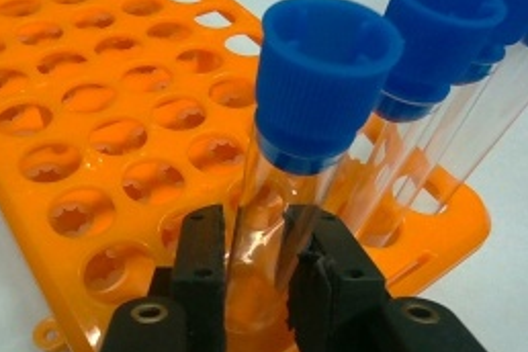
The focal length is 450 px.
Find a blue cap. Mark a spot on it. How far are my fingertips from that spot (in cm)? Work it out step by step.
Where the fingertips would meet: pixel (254, 259), depth ≈ 11.4 cm
Blue cap: pixel (301, 72), depth ≈ 4.3 cm
Forward = object depth - fingertip depth = 4.3 - 11.4 = -7.1 cm
Right of the fingertips ≈ -0.1 cm
Down from the fingertips ≈ -2.3 cm
Total distance = sqrt(forward^2 + right^2 + down^2) = sqrt((-7.1)^2 + (-0.1)^2 + (-2.3)^2) = 7.5 cm
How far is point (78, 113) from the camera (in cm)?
14.6
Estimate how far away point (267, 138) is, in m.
0.054
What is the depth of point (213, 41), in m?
0.175
